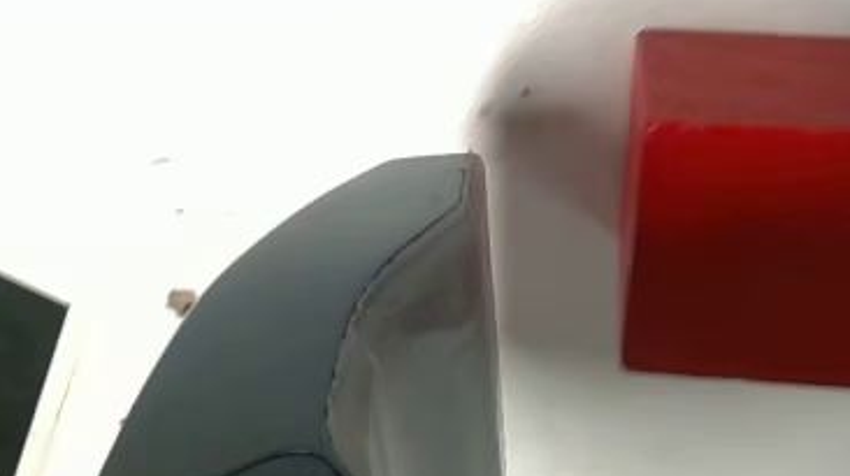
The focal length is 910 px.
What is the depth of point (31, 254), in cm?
18.7
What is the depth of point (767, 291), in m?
0.124
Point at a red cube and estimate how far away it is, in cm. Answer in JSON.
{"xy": [786, 224], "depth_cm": 11.9}
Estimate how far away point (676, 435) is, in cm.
19.0
